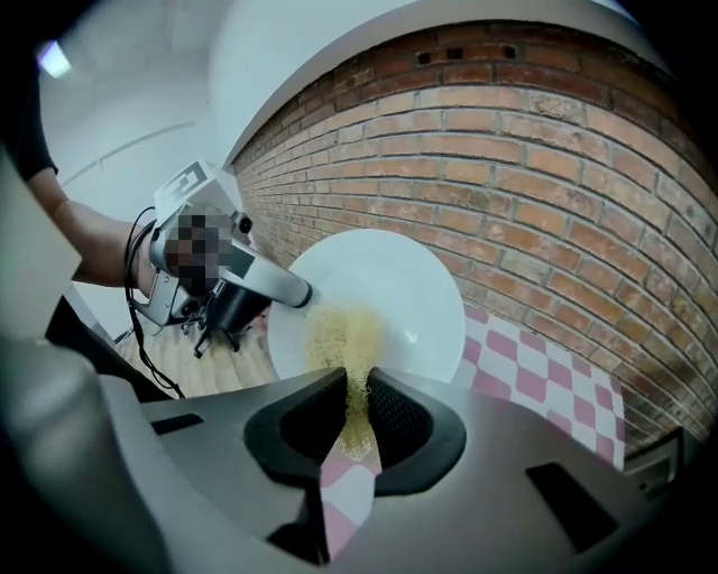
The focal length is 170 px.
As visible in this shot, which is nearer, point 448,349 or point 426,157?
point 448,349

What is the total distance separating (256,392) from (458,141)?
1.652ft

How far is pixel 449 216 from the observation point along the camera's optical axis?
0.379m

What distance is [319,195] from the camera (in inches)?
27.48

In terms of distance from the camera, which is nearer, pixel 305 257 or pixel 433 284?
pixel 433 284

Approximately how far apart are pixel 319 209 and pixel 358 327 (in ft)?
2.502

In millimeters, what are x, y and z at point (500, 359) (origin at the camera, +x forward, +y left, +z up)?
(288, -315, -164)

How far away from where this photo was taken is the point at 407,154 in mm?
369

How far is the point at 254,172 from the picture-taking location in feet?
3.687

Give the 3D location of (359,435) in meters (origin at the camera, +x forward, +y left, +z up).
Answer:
(0.098, -0.001, -0.109)

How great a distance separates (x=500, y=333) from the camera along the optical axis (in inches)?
13.38

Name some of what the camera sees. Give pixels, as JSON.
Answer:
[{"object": "yellow mesh scrubber", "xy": [346, 336]}, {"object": "brick wall", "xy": [540, 146]}]

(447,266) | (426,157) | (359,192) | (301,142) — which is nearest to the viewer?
(426,157)

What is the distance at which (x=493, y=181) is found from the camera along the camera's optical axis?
0.269m

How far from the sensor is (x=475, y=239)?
0.357 metres

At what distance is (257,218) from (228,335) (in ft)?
3.854

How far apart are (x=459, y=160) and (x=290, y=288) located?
0.435 metres

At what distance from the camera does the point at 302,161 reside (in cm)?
66.8
